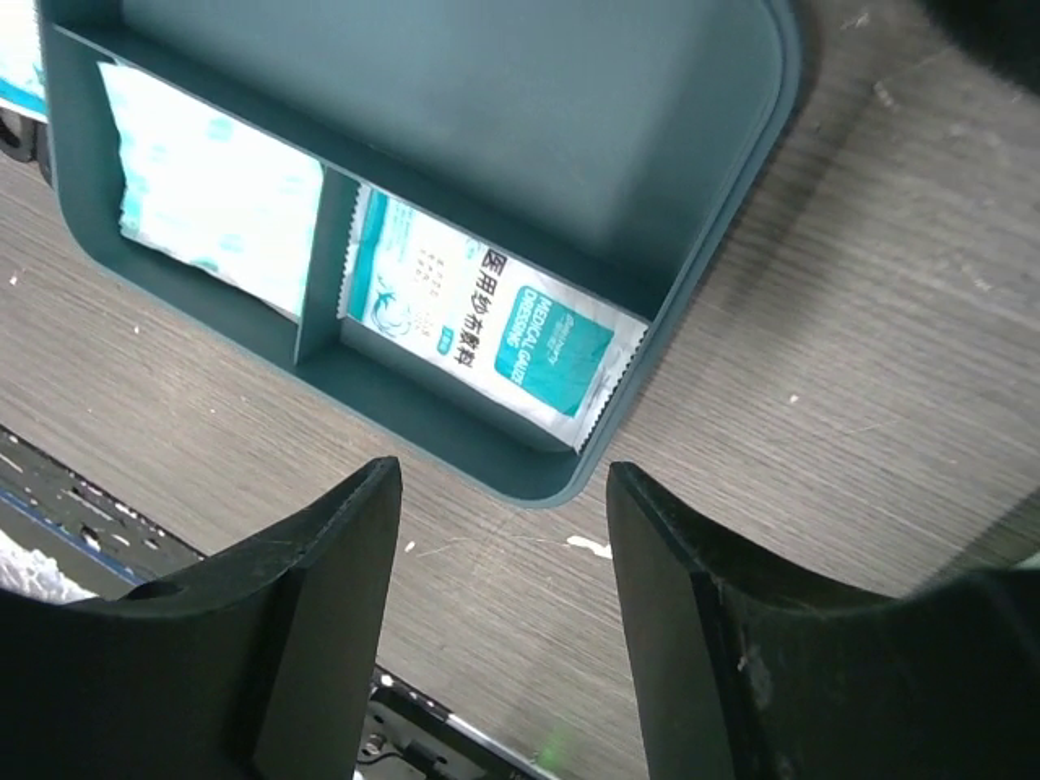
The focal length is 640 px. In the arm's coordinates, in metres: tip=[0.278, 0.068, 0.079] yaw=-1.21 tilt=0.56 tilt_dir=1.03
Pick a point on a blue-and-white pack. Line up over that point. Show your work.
Blue-and-white pack: at (528, 340)
Where the gripper would land: (572, 381)
Gap right in the image ≈ -0.015 m
Gap up in the image ≈ 0.011 m
Image right, in the arm's axes = (cos(yaw), sin(yaw)) = (cos(-1.21), sin(-1.21)) = (0.353, -0.936)
Image up, in the arm's axes = (-sin(yaw), cos(yaw)) = (0.936, 0.353)
Move = gap right × image right + gap up × image up = -0.015 × (0.353, -0.936) + 0.011 × (0.936, 0.353) = (0.005, 0.018) m
Target = tip + move = (0.278, 0.068) + (0.005, 0.018) = (0.283, 0.086) m
Distance to move = √(0.005² + 0.018²) = 0.019 m
Already lined up (within 0.02 m)? 0.019 < 0.02, so yes
